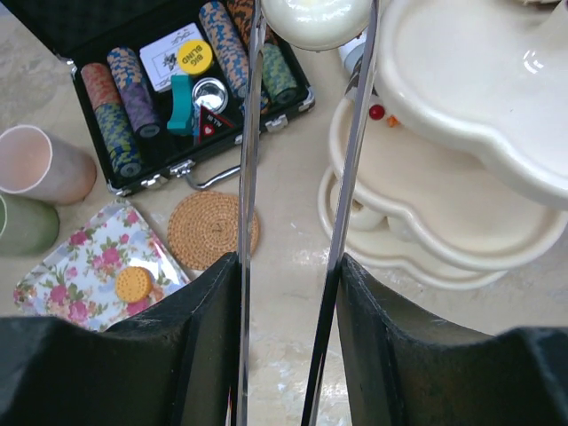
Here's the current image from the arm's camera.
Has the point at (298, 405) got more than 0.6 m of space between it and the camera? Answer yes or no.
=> No.
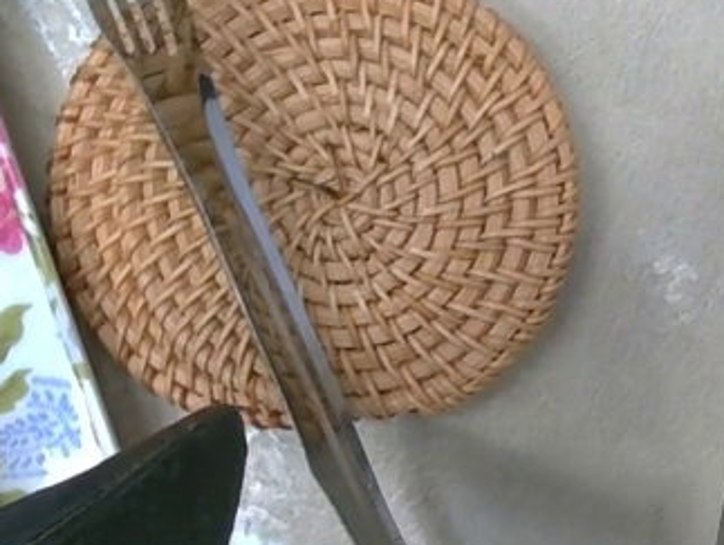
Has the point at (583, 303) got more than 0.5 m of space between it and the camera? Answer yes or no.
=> No.
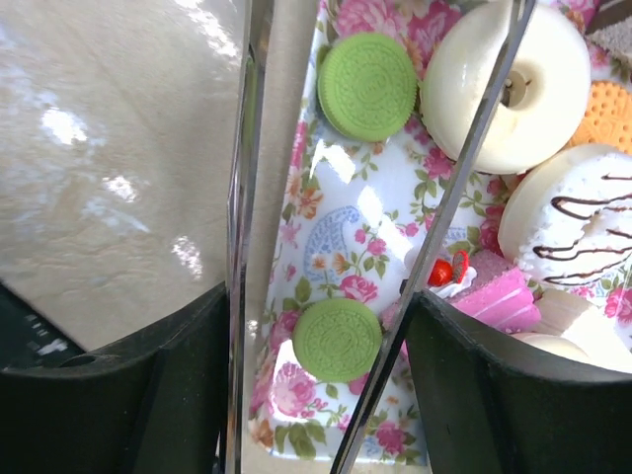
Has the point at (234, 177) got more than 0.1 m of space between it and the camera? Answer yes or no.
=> Yes.
